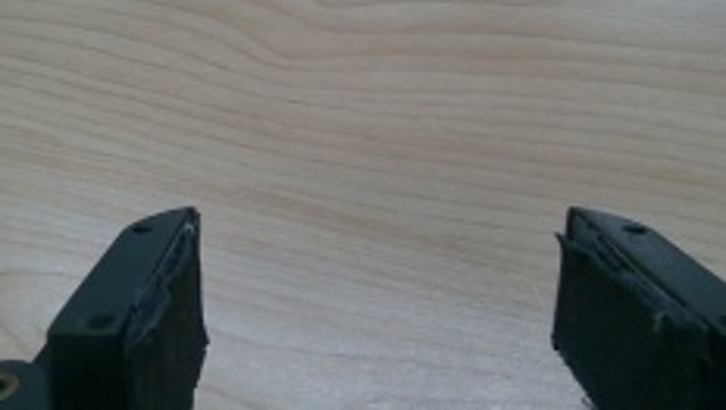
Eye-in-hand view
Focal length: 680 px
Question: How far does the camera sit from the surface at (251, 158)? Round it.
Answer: 18 cm

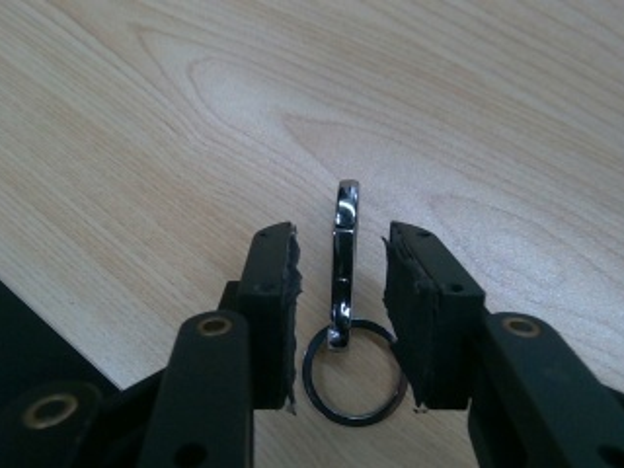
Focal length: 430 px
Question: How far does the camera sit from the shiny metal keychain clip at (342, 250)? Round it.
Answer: 10 cm

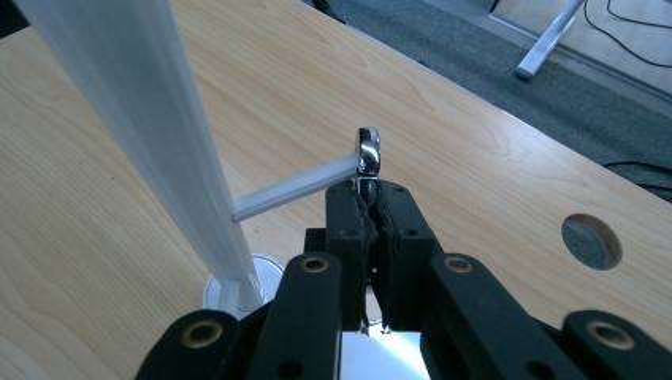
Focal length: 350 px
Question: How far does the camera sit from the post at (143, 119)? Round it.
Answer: 7 cm

